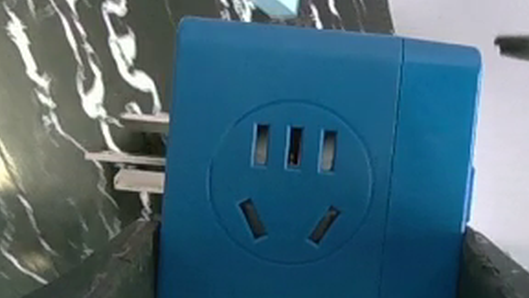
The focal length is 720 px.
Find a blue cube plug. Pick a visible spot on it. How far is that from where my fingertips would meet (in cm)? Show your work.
Where the fingertips would meet: pixel (309, 232), depth ≈ 14.9 cm
Blue cube plug: pixel (318, 159), depth ≈ 13.3 cm
Ahead = object depth - fingertip depth = 13.3 - 14.9 = -1.6 cm
Right of the fingertips ≈ 0.2 cm
Down from the fingertips ≈ -1.6 cm
Distance = sqrt(ahead^2 + right^2 + down^2) = sqrt((-1.6)^2 + 0.2^2 + (-1.6)^2) = 2.3 cm
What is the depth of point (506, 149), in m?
0.94
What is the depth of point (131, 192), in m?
0.51
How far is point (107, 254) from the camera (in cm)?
11.5
